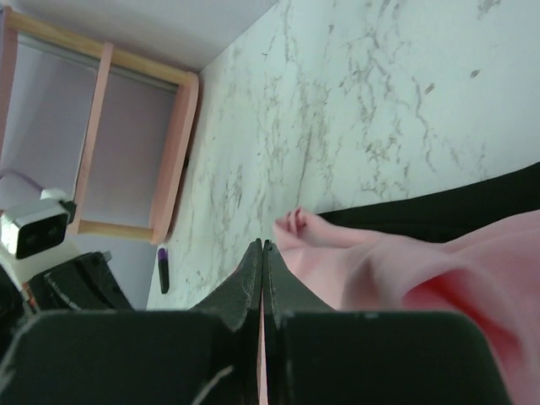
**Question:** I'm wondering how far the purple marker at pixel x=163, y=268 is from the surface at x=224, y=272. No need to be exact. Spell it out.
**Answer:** Thirty-one centimetres.

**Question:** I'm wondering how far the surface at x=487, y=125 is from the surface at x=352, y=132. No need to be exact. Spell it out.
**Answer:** Ten centimetres.

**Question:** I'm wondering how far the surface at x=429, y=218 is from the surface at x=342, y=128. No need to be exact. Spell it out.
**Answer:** Eleven centimetres.

